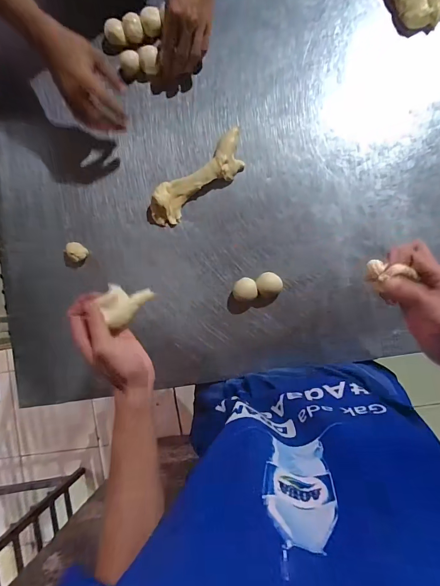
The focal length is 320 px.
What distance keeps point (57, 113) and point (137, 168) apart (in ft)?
0.633

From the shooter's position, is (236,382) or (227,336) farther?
(227,336)

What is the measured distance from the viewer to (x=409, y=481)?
224 millimetres

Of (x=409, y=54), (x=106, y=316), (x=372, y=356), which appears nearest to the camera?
(x=106, y=316)

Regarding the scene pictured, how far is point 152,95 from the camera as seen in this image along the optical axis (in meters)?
0.613

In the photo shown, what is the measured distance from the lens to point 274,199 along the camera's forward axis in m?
0.567

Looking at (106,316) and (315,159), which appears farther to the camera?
(315,159)

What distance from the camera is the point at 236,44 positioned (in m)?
0.588

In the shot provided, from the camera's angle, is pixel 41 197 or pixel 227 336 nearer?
pixel 227 336

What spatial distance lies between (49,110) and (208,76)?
12.44 inches

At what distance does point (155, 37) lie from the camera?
1.995 ft

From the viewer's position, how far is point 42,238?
625 mm

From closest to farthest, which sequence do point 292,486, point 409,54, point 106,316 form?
point 292,486 → point 106,316 → point 409,54

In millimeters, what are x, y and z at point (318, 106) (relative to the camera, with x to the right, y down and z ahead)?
(172, -328, 565)

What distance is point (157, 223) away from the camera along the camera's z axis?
1.945 ft

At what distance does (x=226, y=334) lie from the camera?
569 millimetres

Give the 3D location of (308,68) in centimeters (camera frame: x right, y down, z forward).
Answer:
(15.7, -40.1, 57.4)

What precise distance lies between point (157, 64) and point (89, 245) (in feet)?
1.165

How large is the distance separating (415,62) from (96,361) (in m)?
0.691

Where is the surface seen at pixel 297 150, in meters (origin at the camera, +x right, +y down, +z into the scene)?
(0.135, -0.251, 0.566)

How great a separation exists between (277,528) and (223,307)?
40.3 centimetres

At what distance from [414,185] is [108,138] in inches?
21.75

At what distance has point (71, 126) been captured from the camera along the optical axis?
24.35 inches
